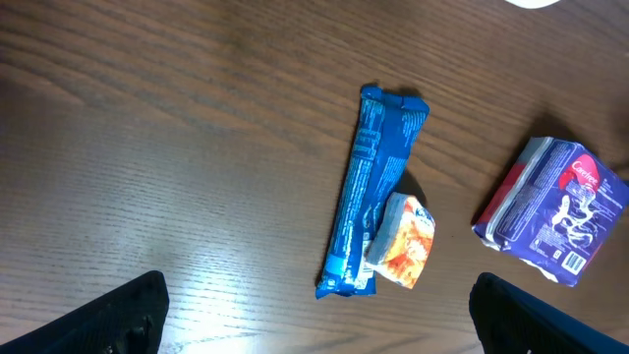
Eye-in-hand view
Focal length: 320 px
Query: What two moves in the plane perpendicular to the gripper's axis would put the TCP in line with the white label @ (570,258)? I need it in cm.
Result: Go 26.4 centimeters to the right and 14.7 centimeters down.
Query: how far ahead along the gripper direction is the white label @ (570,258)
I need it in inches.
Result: Roughly 7.4 inches ahead of the tips.
